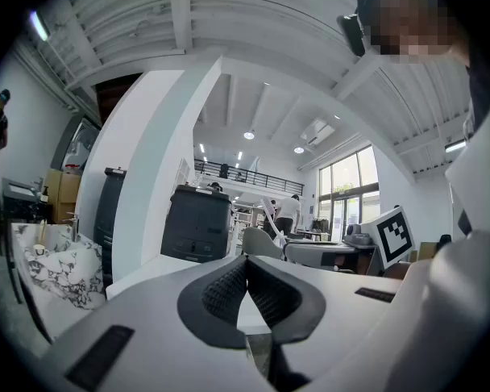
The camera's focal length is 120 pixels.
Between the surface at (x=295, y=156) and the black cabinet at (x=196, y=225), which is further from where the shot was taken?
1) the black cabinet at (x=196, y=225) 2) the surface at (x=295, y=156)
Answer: 2
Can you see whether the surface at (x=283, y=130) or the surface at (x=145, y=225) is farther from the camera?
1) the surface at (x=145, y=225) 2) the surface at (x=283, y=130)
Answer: 2
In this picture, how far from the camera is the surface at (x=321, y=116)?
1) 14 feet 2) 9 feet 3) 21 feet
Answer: 1
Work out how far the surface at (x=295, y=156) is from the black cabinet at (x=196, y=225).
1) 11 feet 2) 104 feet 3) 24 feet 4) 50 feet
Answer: 3
